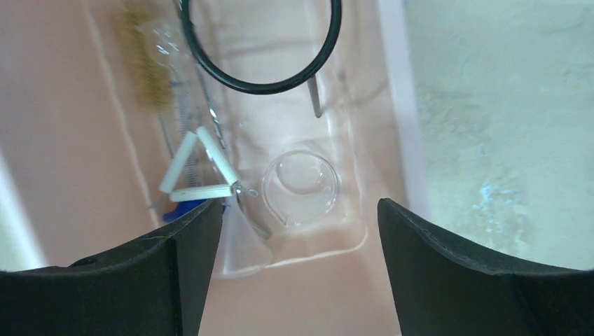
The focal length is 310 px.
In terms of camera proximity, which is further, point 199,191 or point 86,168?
point 199,191

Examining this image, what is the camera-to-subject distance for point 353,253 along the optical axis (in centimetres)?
26.8

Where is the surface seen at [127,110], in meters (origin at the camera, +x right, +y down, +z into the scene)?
(-0.152, -0.054, 0.261)

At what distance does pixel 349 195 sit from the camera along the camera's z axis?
295mm

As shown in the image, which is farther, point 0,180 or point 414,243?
point 0,180

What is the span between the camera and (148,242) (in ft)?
0.298

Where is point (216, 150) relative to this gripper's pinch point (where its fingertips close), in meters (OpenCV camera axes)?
(-0.067, -0.034, 0.095)

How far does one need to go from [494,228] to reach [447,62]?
0.177m

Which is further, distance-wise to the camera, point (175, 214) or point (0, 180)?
point (175, 214)

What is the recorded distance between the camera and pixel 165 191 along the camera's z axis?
9.43 inches

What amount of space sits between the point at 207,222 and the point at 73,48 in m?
0.187

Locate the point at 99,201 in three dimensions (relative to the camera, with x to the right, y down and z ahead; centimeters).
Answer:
(-14.2, 2.0, 21.1)

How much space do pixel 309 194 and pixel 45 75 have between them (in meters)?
0.217

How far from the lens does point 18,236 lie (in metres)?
0.156

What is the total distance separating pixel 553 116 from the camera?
0.955 ft

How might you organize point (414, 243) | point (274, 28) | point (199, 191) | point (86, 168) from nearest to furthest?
point (414, 243) → point (86, 168) → point (199, 191) → point (274, 28)

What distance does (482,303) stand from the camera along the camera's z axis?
0.208 feet

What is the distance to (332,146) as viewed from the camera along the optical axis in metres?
0.289

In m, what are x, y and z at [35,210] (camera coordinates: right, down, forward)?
(-0.145, 0.020, 0.163)

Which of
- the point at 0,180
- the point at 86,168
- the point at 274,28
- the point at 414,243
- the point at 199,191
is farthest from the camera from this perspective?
the point at 274,28

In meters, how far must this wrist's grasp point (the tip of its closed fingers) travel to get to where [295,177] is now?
0.147

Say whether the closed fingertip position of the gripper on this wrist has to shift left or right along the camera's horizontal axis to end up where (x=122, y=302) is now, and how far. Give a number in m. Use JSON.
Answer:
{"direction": "left", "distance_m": 0.038}

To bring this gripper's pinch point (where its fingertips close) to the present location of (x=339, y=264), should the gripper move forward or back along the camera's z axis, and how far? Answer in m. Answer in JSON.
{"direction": "forward", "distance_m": 0.108}

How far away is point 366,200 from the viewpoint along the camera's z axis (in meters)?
0.283

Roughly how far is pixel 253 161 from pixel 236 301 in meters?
0.125

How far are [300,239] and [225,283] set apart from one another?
0.269ft

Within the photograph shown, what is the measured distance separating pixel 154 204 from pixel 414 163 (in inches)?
8.58
